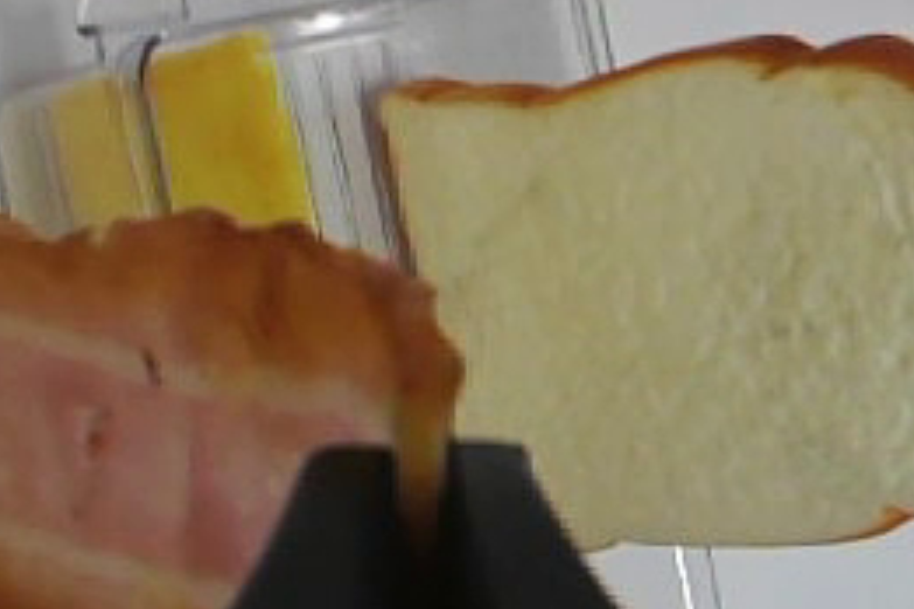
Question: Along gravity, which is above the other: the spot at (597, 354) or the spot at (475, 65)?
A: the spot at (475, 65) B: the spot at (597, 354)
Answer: B

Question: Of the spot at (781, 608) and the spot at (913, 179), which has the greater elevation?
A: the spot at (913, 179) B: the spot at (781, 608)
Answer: A

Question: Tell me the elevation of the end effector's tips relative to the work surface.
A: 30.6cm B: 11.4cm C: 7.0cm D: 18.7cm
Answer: D

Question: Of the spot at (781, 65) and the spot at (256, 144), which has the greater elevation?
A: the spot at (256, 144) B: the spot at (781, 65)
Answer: B

